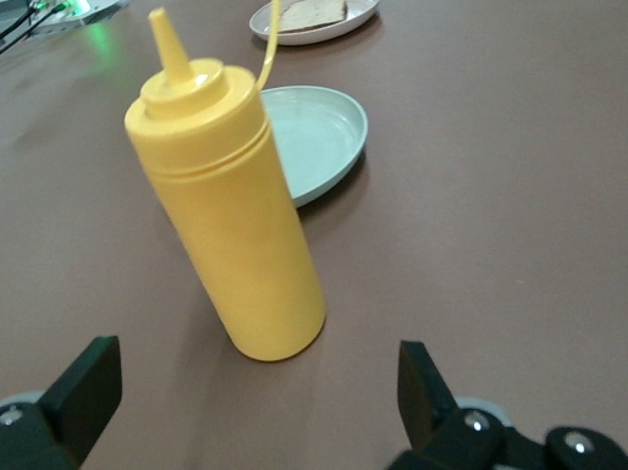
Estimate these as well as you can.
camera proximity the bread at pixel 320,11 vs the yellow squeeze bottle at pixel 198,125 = the yellow squeeze bottle
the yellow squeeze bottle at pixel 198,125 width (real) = 0.058 metres
